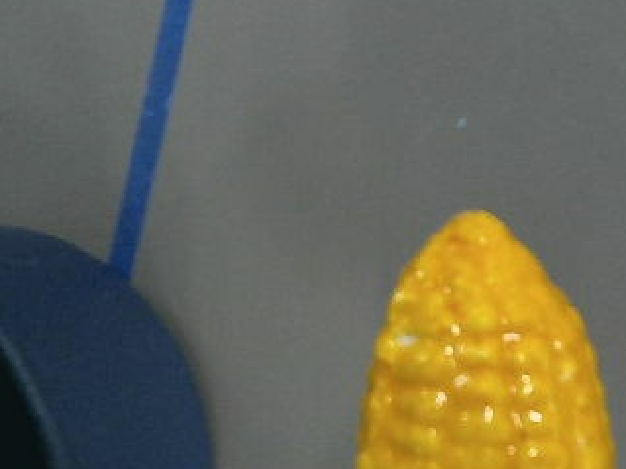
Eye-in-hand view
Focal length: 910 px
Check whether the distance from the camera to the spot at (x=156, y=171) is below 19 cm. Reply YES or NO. NO
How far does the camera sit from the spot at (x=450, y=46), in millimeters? That's 277 mm.
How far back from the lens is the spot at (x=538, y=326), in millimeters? Estimated at 126 mm.
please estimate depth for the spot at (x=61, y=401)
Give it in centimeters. The spot at (x=61, y=401) sits about 24.6 cm away.
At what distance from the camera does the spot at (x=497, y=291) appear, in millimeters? 129 mm.
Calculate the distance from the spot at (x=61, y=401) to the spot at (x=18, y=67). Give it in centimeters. I get 14.1 cm.
